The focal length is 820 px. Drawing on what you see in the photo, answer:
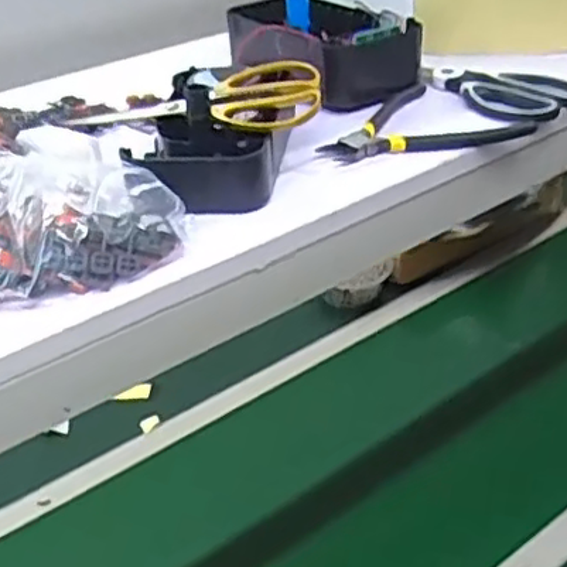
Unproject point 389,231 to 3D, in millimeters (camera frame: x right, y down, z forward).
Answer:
(72, -35, 555)

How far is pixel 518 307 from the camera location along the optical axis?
4.832ft

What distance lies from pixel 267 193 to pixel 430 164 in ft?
0.429

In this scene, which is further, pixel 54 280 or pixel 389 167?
pixel 389 167

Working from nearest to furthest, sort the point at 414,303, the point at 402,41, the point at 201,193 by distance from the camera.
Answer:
the point at 201,193
the point at 402,41
the point at 414,303

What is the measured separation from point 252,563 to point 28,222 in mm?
632

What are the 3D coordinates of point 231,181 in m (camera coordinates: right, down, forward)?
(-0.032, -0.063, 0.505)

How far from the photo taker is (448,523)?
3.283 ft

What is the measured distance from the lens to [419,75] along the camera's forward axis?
26.36 inches

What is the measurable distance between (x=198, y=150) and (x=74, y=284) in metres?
0.120

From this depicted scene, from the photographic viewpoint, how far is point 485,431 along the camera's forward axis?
1.069 m

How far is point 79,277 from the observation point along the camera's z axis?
44.3 centimetres

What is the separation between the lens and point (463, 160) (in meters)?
0.574

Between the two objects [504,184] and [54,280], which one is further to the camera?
[504,184]

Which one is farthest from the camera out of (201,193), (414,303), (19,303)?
(414,303)

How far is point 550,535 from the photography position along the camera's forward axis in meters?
0.875

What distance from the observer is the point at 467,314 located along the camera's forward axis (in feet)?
4.544

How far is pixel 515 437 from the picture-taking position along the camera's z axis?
1.081 metres

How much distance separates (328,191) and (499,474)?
0.622 m

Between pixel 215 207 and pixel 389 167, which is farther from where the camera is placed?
pixel 389 167

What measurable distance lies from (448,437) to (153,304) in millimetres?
684

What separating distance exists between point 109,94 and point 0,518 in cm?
54.5

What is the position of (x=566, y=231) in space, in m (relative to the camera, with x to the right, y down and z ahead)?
(0.504, -0.093, 1.467)
